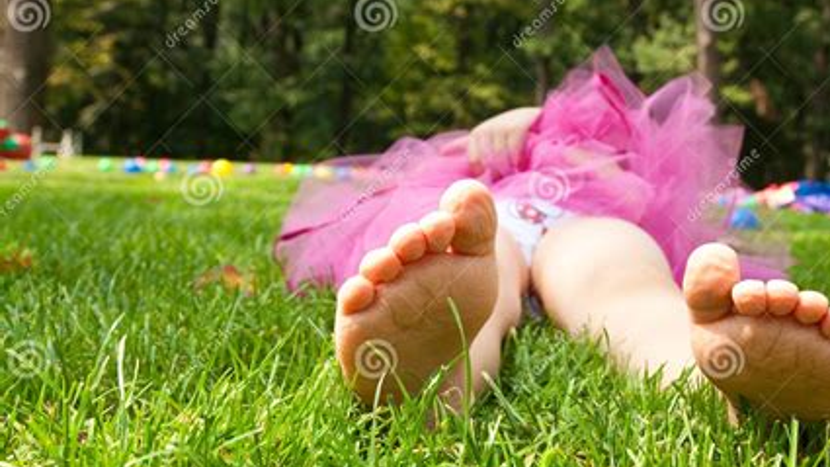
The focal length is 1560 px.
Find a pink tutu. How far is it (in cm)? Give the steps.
Location: (553, 167)
Endpoints: (284, 221), (741, 139)
Size in pixels = sqrt((741 - 284)**2 + (221 - 139)**2) = 464 px
Actual size ~ 46.0 cm
Distance = focal length * actual size / size in pixels = 1560 * 46.0 / 464 = 154.7 cm
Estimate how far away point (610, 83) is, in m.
1.610
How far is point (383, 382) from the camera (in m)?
1.063
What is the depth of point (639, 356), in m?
1.204
